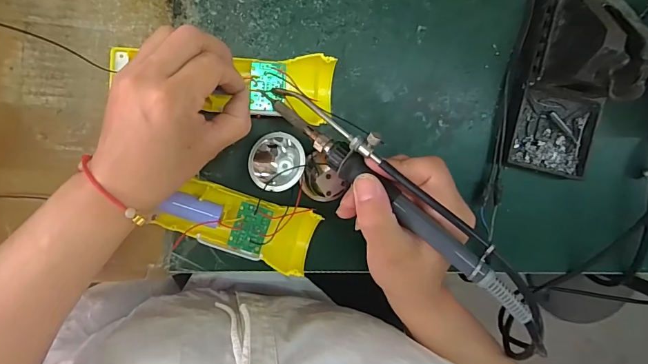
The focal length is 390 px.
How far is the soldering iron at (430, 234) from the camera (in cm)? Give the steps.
Edges: (290, 90), (546, 353)
Actual span across the line of sight ≈ 22.4 cm
Apparent span = √((546 − 290)² + (353 − 90)²) = 367 px
Depth = focal length × actual span ÷ apparent span = 390 × 22.4 ÷ 367 = 23.8 cm
